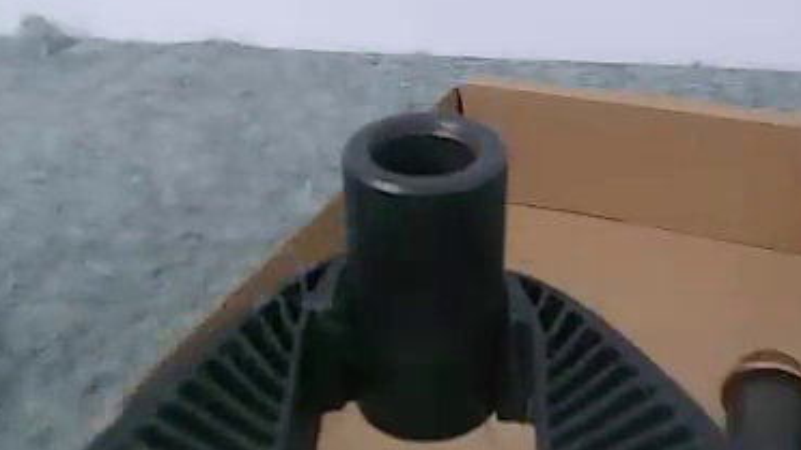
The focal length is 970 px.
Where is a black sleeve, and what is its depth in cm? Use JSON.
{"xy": [420, 270], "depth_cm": 10.5}
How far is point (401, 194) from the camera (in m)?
0.101
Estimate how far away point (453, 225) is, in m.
0.103
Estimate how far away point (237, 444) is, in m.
0.088
